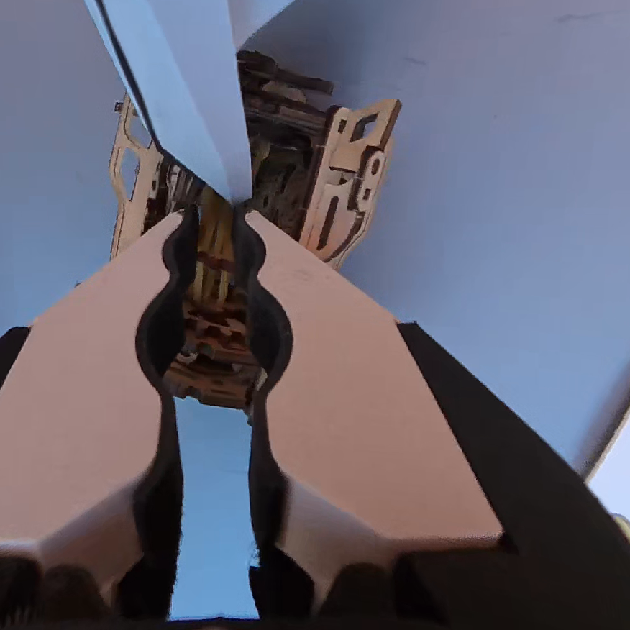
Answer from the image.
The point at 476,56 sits 0.19 metres from the camera.
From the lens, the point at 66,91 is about 0.21 metres away.
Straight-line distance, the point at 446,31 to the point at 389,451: 0.16 metres.
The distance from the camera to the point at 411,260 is 0.20 metres.
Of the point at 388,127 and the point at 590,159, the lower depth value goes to the point at 388,127.
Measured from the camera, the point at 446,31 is 0.19 metres away.
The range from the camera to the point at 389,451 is 0.08 metres.
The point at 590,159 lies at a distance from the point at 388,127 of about 0.08 metres.
